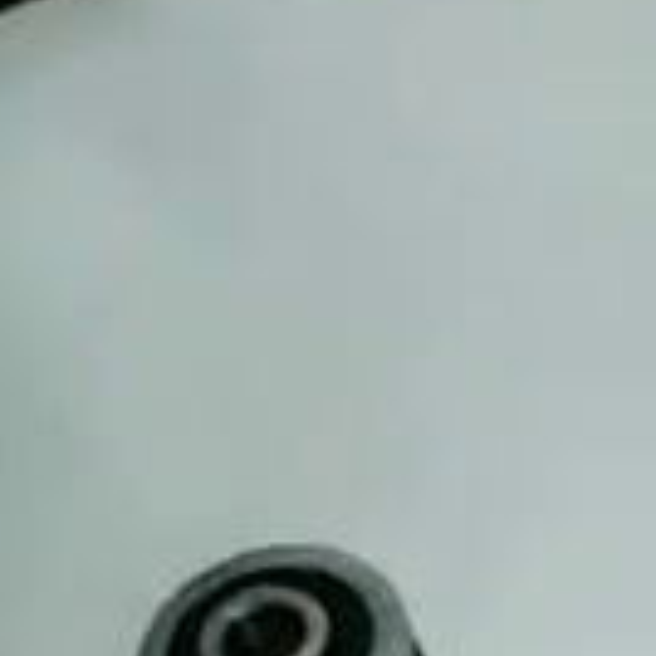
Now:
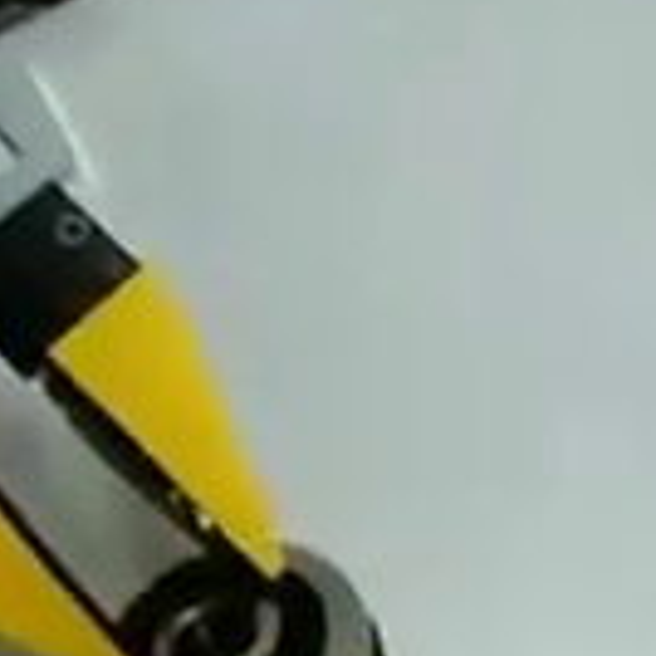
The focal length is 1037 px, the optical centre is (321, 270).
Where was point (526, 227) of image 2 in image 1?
[576, 263]
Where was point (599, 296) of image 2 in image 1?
[649, 341]
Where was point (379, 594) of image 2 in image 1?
[427, 623]
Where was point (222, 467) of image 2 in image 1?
moved
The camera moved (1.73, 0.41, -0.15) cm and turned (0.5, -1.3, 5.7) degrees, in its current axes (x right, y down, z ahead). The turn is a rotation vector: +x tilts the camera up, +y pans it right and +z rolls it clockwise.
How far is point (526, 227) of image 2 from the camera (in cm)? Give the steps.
Match in image 1: (576, 263)
Lens distortion: small
Without the rotation = (576, 263) rotated by (-0.5, 1.3, -5.7) degrees = (600, 245)
Parallax in x = 600 - 526 = 74 px
Pixels from centre = 600 - 321 = 279 px
Depth = (focal length × move right - pixels from centre × move ahead) / parallax = (1037 × 1.73 - 279 × (-0.15)) / 74 = (1794.01 - (-41.85)) / 74 = 1835.86 / 74 = 24.8 cm
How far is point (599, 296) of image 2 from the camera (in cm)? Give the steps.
Match in image 1: (649, 341)
Lens distortion: too large to triangulate
Depth by eye ≈ 21.3 cm
